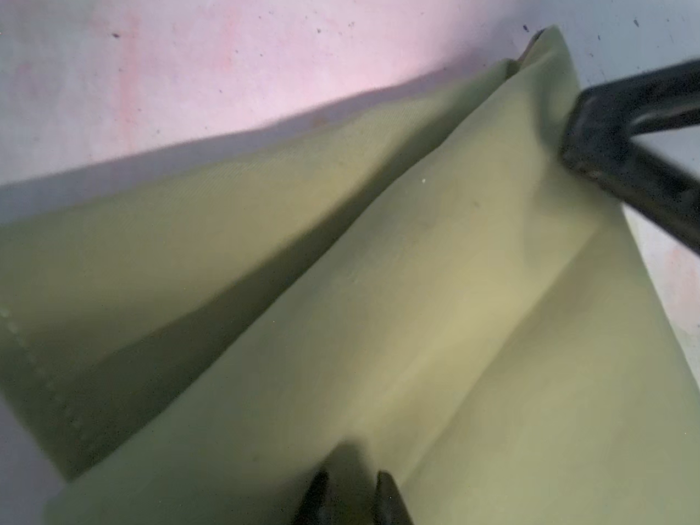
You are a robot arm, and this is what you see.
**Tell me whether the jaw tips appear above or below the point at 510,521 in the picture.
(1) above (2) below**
1

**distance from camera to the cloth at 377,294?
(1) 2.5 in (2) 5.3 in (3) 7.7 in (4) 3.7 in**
4

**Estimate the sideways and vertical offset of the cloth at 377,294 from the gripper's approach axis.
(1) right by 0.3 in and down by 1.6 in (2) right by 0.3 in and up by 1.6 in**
2

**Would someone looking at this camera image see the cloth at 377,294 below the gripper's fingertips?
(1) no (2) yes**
1

